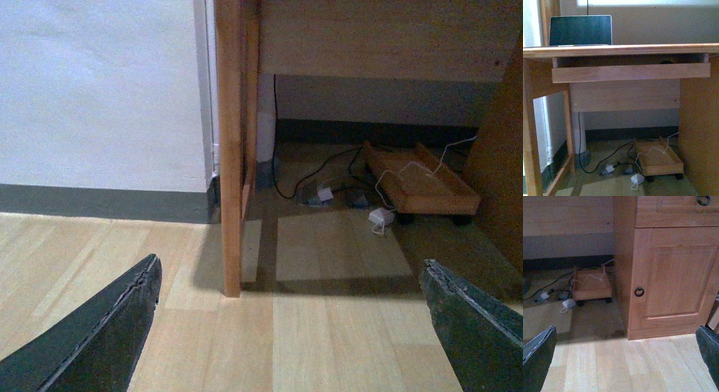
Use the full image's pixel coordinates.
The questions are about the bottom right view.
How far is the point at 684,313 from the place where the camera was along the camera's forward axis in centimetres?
78.6

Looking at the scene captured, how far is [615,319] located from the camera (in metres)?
0.946

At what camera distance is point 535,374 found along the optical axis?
0.246 ft

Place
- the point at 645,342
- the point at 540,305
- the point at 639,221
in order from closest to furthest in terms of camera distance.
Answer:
the point at 639,221
the point at 645,342
the point at 540,305

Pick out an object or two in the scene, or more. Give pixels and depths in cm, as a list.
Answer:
- cabinet door [681,277]: 67.6 cm

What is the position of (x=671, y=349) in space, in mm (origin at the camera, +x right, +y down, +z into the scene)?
(235, 259, 769)

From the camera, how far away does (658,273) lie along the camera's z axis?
2.117 ft

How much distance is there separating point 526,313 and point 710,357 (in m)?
1.105

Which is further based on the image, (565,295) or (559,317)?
(565,295)

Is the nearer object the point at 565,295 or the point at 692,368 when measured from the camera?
the point at 692,368

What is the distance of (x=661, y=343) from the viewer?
2.604ft

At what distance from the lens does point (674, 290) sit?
70.1 centimetres

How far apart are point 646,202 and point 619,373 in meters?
0.628

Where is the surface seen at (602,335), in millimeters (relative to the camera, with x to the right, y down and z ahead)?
(-95, 217, 837)

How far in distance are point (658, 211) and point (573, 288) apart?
2.533 feet

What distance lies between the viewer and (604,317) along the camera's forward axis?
3.156ft

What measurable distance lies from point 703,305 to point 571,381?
0.666 m

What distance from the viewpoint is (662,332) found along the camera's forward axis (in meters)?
0.832
